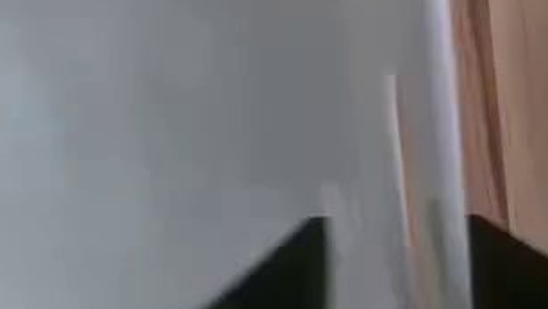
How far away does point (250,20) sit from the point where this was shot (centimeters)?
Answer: 12.4 cm
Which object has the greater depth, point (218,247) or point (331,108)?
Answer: point (218,247)
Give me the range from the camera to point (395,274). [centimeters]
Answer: 13.7 cm
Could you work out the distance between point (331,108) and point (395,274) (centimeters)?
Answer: 4.3 cm
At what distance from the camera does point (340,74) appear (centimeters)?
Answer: 12.3 cm
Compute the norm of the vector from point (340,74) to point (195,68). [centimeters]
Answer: 3.1 cm
